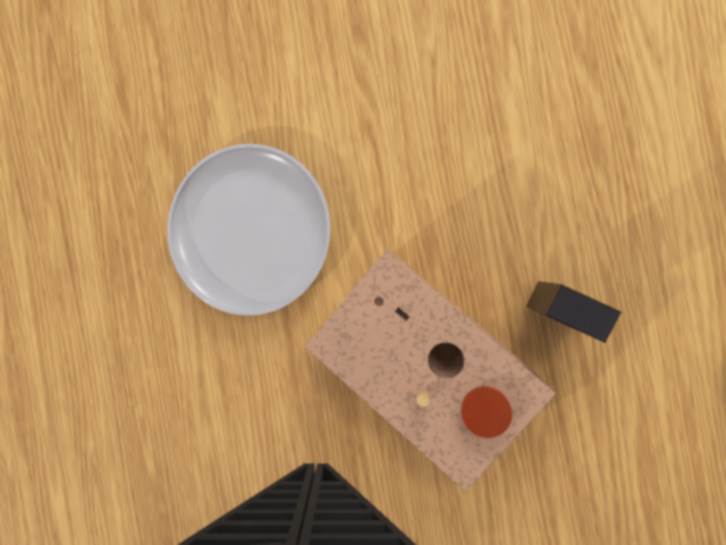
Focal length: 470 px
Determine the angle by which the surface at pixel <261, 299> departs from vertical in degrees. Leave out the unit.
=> 69
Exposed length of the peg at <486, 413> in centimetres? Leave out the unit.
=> 0.8
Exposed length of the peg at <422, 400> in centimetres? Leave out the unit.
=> 1.0
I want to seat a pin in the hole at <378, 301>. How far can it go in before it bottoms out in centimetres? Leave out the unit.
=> 0.6
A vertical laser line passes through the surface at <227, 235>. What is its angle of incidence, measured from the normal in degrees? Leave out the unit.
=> 0
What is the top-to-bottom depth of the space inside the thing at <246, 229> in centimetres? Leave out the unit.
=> 1.1
